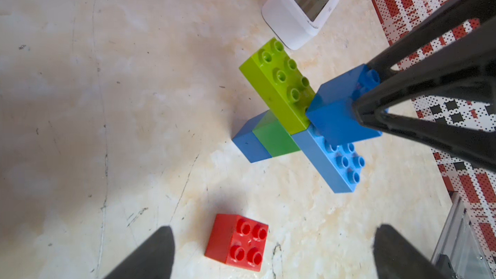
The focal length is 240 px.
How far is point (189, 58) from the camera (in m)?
0.237
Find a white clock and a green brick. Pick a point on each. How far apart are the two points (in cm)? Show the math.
White clock: pixel (299, 6), depth ~ 30.0 cm
Green brick: pixel (269, 69), depth ~ 16.5 cm
Offset in the image plane ~ 10.1 cm
Depth offset = 30.0 - 16.5 = 13.5 cm
Straight-line distance = sqrt(offset in the image plane**2 + depth offset**2) = sqrt(10.1**2 + 13.5**2) = 16.9 cm
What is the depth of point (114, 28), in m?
0.201
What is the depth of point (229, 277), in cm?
20.2
